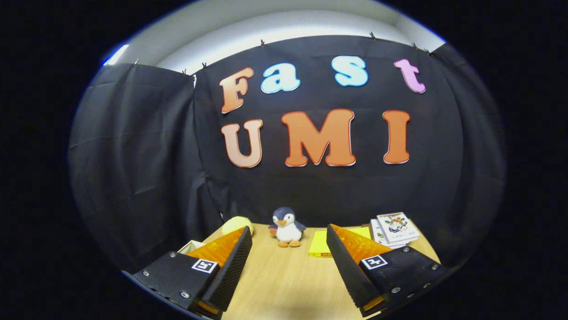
Depth comparison of the plush penguin near (287, 227) and the spot at pixel (232, 90): the farther is the spot at pixel (232, 90).
The camera sees the spot at pixel (194, 112) at a depth of 102 cm.
The real-world distance between the spot at pixel (326, 205) and the spot at pixel (232, 90) is approximately 102 cm.
The spot at pixel (326, 205) sits deeper in the scene than the spot at pixel (366, 89), by 17 cm.
The camera is separated from the spot at pixel (318, 141) by 75 cm.
distance from the spot at pixel (280, 157) to the spot at pixel (239, 109) is roughly 44 cm
The distance from the camera to the spot at pixel (280, 157) is 84 cm.
The scene depth at the spot at pixel (239, 109) is 88 cm.
